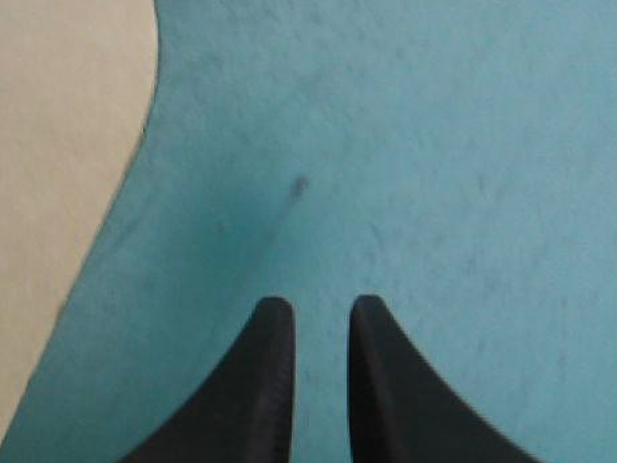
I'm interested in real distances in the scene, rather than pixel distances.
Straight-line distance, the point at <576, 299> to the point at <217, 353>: 7 inches.
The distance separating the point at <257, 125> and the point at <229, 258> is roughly 2 inches.
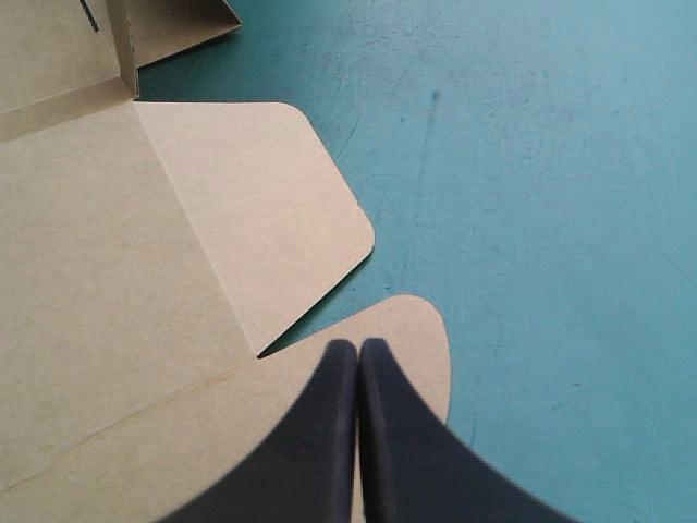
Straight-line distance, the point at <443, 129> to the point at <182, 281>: 8 inches.
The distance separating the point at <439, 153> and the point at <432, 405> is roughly 7 inches.
